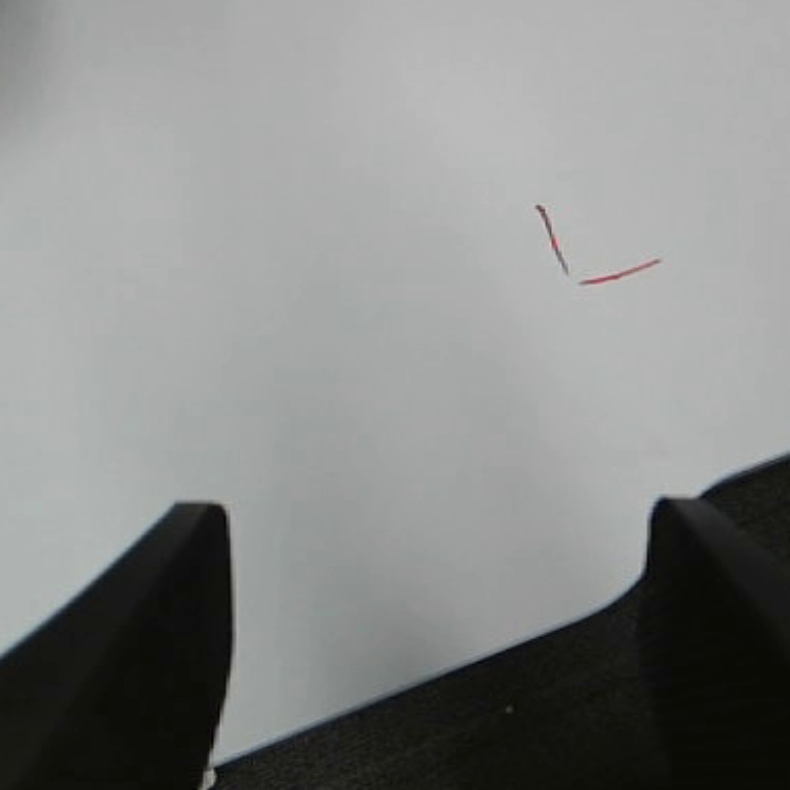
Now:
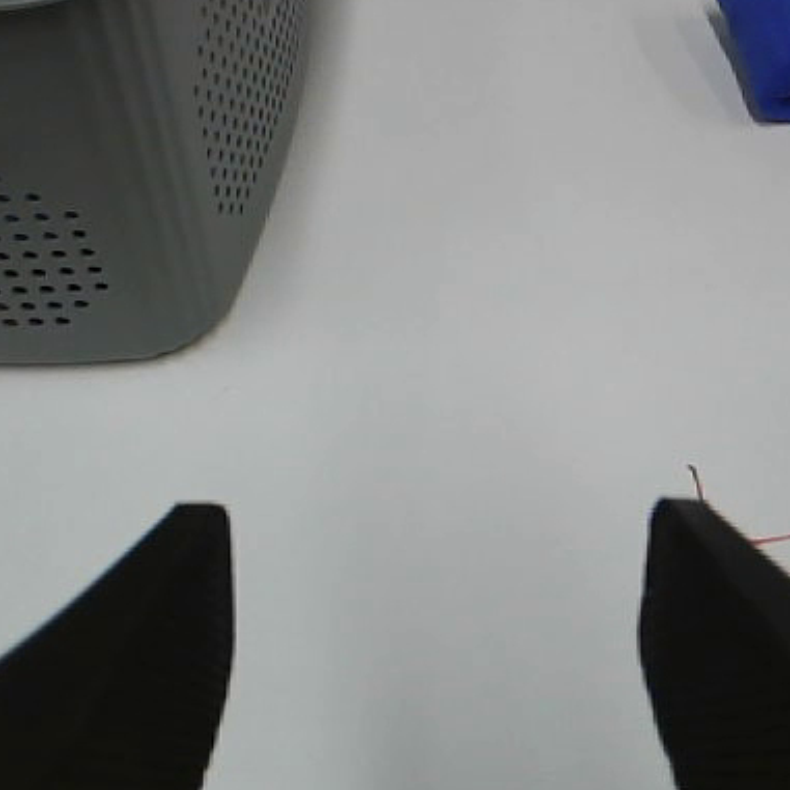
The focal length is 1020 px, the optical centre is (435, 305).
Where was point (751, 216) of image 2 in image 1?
out of view
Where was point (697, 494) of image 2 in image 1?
[549, 238]
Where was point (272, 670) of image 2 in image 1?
[119, 516]
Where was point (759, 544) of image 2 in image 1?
[613, 280]
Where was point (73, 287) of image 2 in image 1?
out of view
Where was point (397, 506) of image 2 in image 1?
[225, 310]
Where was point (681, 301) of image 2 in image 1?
[509, 12]
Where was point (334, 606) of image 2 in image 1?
[175, 434]
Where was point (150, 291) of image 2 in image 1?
out of view
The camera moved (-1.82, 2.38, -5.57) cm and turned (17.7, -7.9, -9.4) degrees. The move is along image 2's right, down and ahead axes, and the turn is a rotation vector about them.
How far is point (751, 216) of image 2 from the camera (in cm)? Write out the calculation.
In image 1: out of view, so can't triangulate
Depth by eye ≈ 50.8 cm
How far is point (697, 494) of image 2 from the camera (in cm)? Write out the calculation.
In image 1: (549, 238)
Lens distortion: small
With the camera's turn undone = (549, 238) rotated by (-17.7, 7.9, 9.4) degrees = (684, 593)
Shift in y = 593 - 494 = 99 px
Pixels from centre = 593 - 305 = 288 px
Depth = (focal length × move down - pixels from centre × move ahead) / shift = (1020 × 2.38 - 288 × (-5.57)) / 99 = (2427.6 - (-1604.16)) / 99 = 4031.76 / 99 = 40.7 cm
